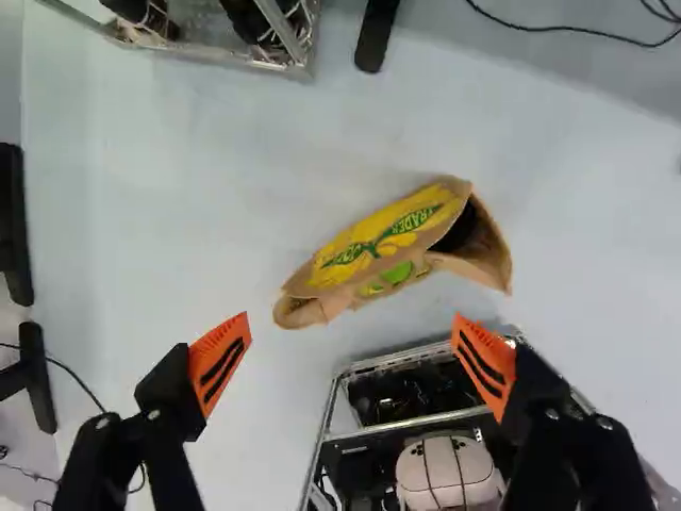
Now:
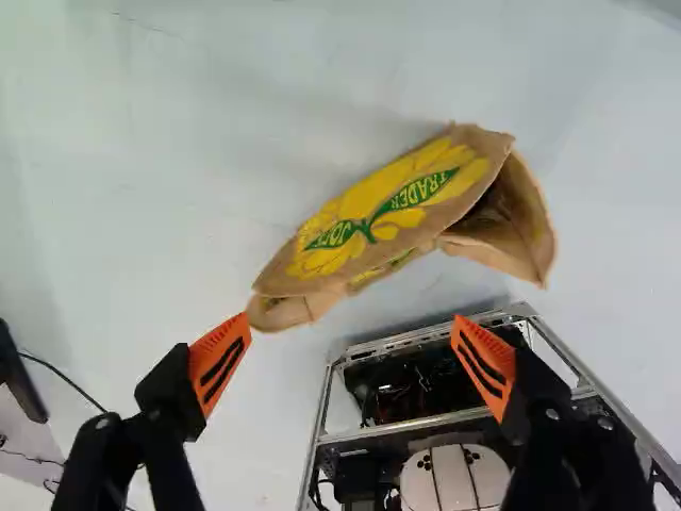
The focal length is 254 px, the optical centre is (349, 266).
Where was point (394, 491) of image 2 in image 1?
[390, 488]
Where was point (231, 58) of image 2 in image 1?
[275, 123]
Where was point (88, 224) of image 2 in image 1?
[139, 243]
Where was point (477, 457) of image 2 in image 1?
[463, 445]
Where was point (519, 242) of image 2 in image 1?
[492, 262]
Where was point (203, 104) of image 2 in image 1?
[250, 155]
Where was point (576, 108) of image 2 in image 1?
[542, 164]
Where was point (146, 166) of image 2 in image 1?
[197, 199]
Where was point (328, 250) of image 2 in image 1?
[341, 265]
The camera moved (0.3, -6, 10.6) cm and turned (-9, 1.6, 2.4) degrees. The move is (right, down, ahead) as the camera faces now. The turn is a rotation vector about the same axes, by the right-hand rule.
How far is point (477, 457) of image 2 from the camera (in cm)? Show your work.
In image 1: (463, 445)
Lens distortion: small
With the camera's turn undone = (463, 445) rotated by (9, -1.6, -2.4) degrees = (451, 385)
Parallax in y = 385 - 457 = -72 px
Pixels from centre = 385 - 266 = 119 px
Depth = (focal length * move down - pixels from centre * move ahead) / parallax = (254 * (-6) - 119 * 10.6) / (-72) = (-1524 - 1261.4) / (-72) = -2785.4 / (-72) = 38.7 cm
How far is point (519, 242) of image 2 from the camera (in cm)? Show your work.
In image 1: (492, 262)
Lens distortion: small
With the camera's turn undone = (492, 262) rotated by (9, -1.6, -2.4) degrees = (484, 216)
Parallax in x = 484 - 519 = -35 px
Pixels from centre = 484 - 349 = 135 px
Depth = (focal length * move right - pixels from centre * move ahead) / parallax = (254 * 0.3 - 135 * 10.6) / (-35) = (76.2 - 1431) / (-35) = -1354.8 / (-35) = 38.7 cm
